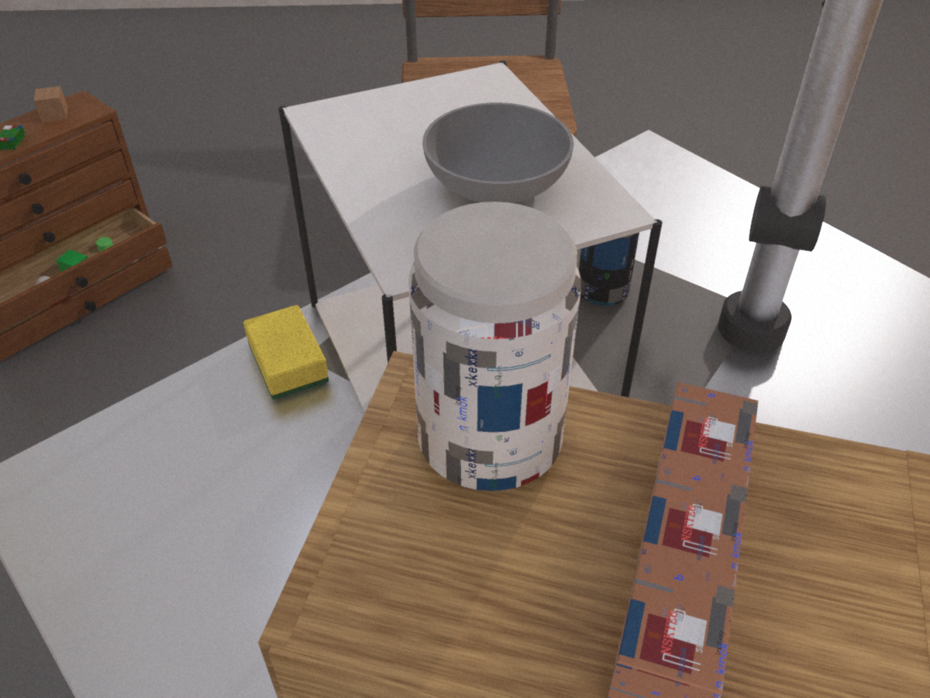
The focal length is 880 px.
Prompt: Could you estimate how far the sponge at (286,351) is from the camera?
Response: About 36.8 in.

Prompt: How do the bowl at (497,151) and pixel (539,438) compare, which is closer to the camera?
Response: Pixel (539,438).

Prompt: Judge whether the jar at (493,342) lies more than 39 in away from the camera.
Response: No.

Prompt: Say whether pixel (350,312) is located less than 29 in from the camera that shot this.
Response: No.

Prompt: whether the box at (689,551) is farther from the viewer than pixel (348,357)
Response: No.

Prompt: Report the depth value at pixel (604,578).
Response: About 18.0 in.

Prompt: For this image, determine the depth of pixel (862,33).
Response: About 29.1 in.

